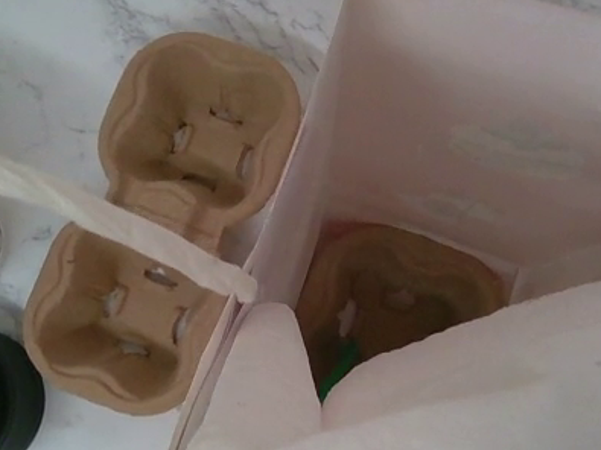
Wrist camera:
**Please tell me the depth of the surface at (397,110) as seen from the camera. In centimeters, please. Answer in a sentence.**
Relative to the camera, the surface at (397,110) sits at a depth of 16.1 cm.

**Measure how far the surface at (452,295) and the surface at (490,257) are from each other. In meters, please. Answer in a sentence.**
As the crow flies, the surface at (452,295) to the surface at (490,257) is 0.037 m.

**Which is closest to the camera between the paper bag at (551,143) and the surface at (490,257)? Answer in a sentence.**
Of the surface at (490,257) and the paper bag at (551,143), the one nearer the lens is the paper bag at (551,143).

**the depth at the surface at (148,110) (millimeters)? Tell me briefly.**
The surface at (148,110) sits 356 mm from the camera.

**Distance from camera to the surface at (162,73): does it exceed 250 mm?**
yes

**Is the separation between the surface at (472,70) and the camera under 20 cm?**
yes

